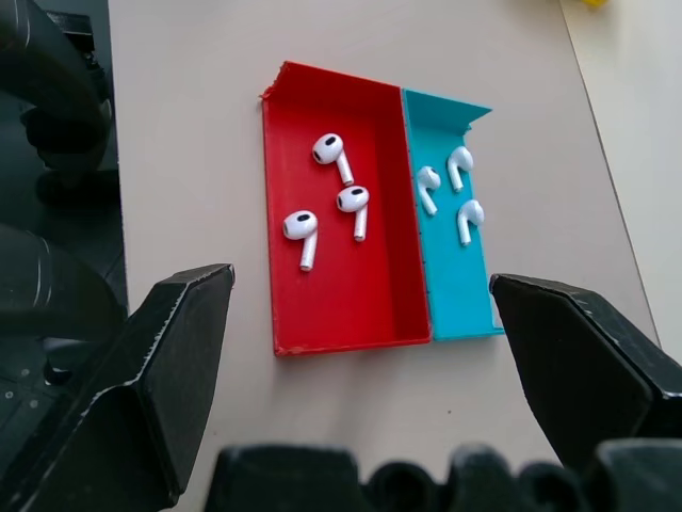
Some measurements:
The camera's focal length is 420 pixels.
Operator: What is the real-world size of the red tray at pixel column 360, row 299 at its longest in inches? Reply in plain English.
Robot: Physically, the red tray at pixel column 360, row 299 is about 5.7 in in length.
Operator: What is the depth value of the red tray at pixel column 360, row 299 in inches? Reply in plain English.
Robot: The red tray at pixel column 360, row 299 has a depth from the camera of 8.9 in.
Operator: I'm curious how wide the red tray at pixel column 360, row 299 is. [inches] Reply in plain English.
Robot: For the red tray at pixel column 360, row 299, the width is 3.1 in.
